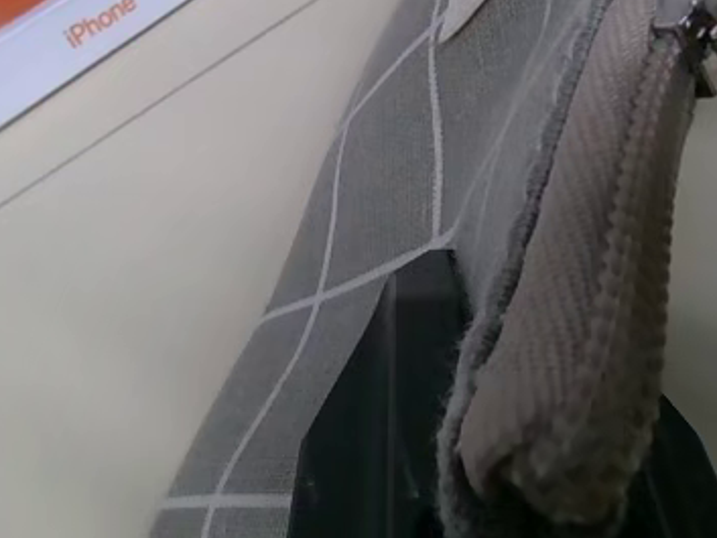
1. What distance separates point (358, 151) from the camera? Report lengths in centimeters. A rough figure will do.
roughly 16 centimeters
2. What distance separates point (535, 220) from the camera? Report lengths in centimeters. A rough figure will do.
roughly 6 centimeters
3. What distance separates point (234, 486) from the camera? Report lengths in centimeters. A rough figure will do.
roughly 12 centimeters
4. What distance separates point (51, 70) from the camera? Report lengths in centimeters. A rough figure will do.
roughly 30 centimeters
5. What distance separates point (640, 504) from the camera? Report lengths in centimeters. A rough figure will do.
roughly 6 centimeters
